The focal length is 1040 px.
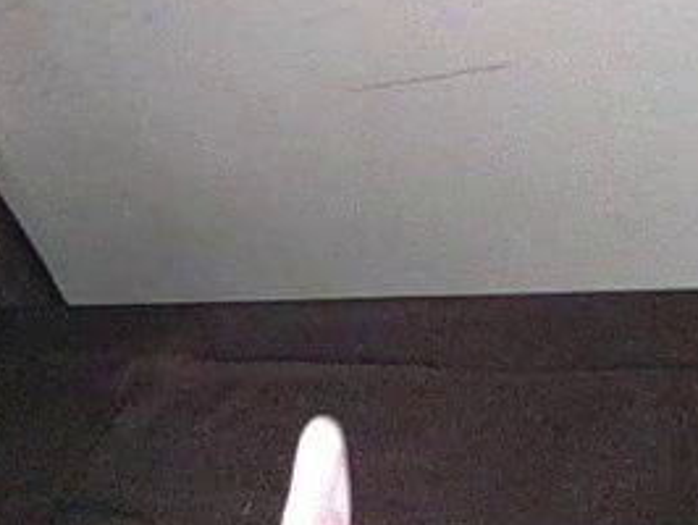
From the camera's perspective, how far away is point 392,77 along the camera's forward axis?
78.1 cm

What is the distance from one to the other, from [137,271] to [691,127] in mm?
540

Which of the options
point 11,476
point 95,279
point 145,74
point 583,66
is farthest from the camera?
point 95,279

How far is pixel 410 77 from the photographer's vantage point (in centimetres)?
77.6

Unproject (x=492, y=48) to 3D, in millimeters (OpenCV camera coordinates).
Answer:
(100, -153, 739)

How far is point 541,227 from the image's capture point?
2.740ft

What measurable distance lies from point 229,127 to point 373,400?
1.518ft

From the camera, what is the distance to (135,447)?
47.3 cm

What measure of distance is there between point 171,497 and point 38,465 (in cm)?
8.4

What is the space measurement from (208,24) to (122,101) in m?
0.127

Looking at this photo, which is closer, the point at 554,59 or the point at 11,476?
the point at 11,476

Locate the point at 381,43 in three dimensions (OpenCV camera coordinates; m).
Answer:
(0.023, -0.163, 0.761)

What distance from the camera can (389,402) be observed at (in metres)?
0.441

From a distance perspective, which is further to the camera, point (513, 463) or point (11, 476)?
point (11, 476)

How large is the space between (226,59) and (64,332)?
328 millimetres

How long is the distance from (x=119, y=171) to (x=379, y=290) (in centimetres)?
26.0

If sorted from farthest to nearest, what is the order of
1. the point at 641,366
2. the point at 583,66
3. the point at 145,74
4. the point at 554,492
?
1. the point at 145,74
2. the point at 583,66
3. the point at 641,366
4. the point at 554,492

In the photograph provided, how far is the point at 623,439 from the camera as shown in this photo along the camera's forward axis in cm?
39.1

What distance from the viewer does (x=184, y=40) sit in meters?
0.815

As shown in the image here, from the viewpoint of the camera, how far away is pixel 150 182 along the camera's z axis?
0.933 metres

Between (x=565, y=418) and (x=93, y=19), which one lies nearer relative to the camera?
(x=565, y=418)

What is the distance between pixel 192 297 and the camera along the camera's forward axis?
1022 mm

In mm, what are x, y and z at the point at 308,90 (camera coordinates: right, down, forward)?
(-33, -136, 811)
